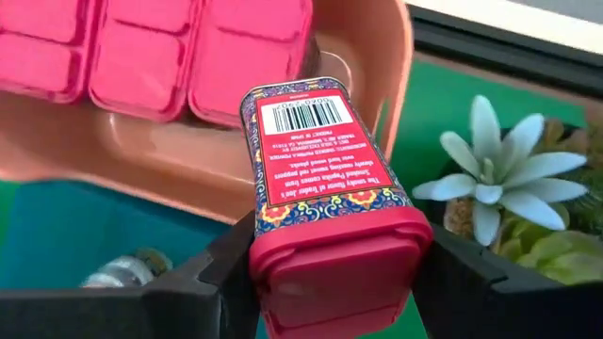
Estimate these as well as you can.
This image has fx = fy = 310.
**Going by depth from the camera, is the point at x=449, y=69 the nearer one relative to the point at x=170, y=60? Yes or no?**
no

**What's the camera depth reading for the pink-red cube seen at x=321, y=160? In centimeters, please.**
roughly 7.7 cm

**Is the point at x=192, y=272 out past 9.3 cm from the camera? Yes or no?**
no

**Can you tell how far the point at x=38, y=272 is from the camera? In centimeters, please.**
roughly 20.9 cm

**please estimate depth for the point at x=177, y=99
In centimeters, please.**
roughly 13.2 cm

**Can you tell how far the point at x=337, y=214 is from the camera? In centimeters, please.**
roughly 6.7 cm

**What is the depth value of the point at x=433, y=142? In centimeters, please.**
roughly 20.8 cm

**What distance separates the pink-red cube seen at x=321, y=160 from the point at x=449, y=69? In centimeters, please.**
roughly 16.7 cm

